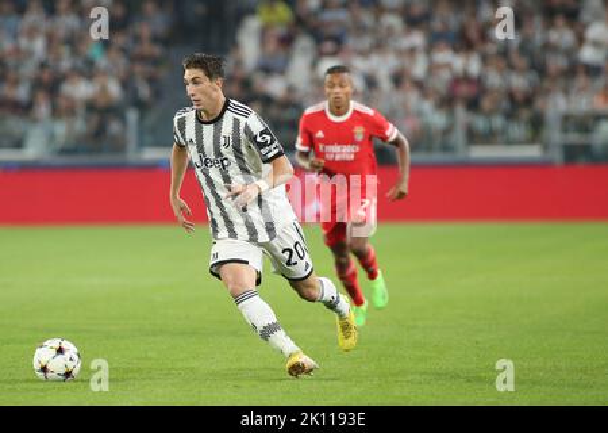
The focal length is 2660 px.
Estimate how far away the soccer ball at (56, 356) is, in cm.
1668.7
